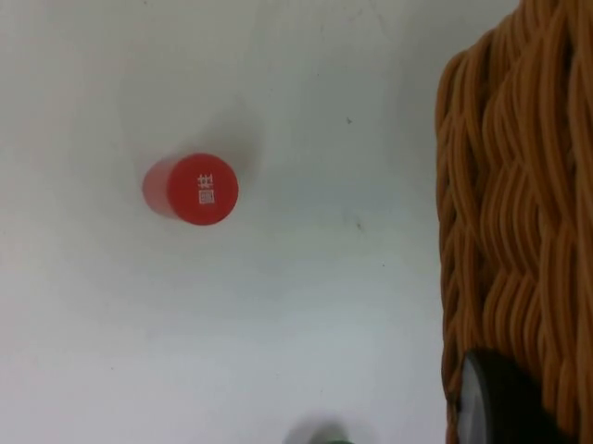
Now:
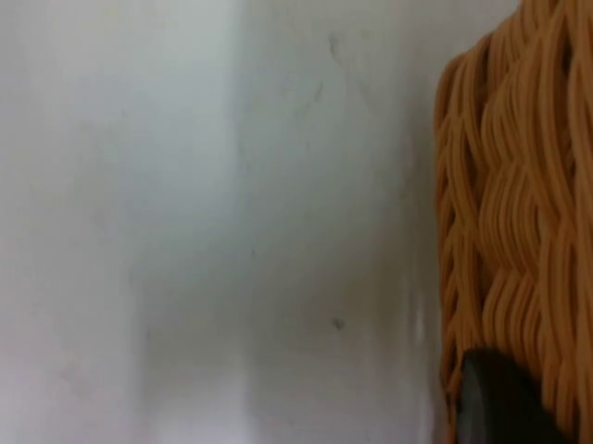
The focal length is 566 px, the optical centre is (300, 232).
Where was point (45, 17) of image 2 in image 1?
out of view
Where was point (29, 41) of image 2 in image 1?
out of view
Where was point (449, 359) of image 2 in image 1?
on the gripper
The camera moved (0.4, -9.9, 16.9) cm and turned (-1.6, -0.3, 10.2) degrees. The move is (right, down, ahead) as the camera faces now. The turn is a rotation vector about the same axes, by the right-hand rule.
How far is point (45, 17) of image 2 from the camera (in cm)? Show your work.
Same point in image 1: out of view, so can't triangulate
Estimated depth ≈ 11.7 cm
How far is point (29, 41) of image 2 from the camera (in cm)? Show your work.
Same point in image 1: out of view, so can't triangulate
Estimated depth ≈ 11.5 cm
